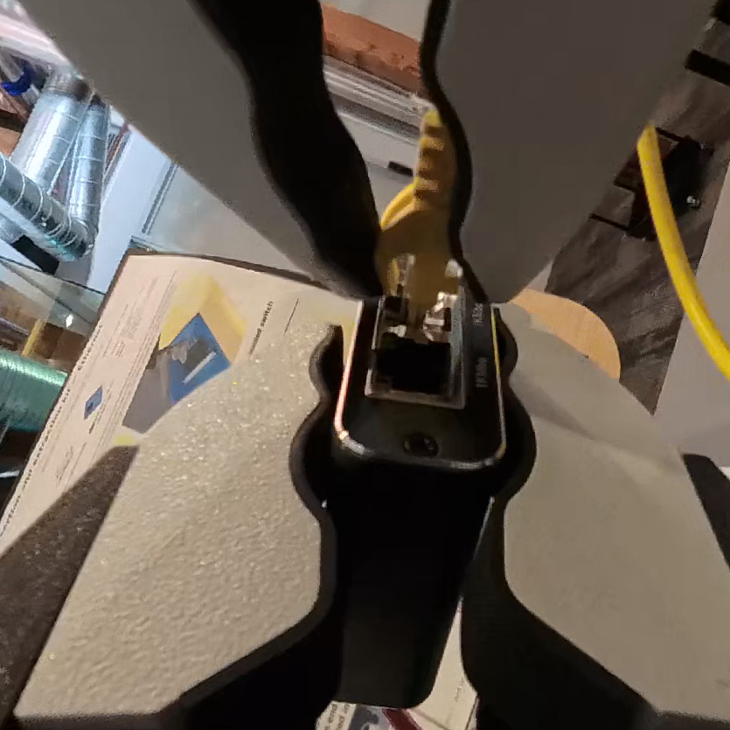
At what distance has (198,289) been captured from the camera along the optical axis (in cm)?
54.2

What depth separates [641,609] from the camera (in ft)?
0.231

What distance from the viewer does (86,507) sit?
0.086 meters

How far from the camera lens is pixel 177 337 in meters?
0.538

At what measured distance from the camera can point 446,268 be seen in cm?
10.0

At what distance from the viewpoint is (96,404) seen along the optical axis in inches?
22.58

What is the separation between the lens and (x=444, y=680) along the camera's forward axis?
40.9 cm

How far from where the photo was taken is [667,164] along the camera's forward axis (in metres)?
2.670
